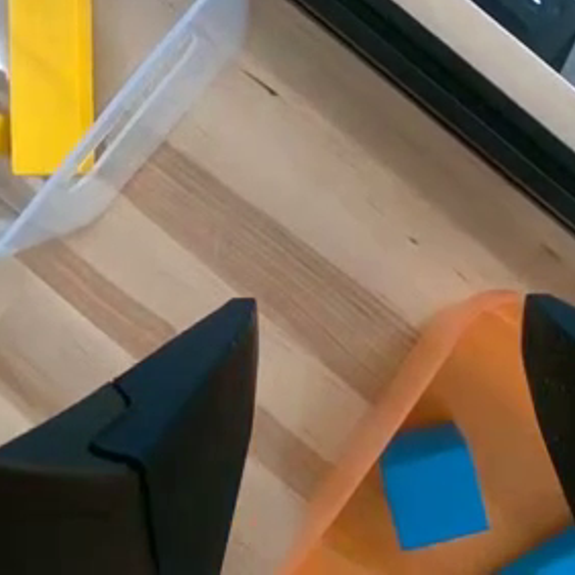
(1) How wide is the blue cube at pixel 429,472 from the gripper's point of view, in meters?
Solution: 0.031
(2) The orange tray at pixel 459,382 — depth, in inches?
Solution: 9.9
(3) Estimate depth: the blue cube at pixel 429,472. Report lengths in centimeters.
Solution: 22.0
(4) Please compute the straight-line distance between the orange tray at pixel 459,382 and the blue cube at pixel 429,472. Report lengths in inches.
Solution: 1.6
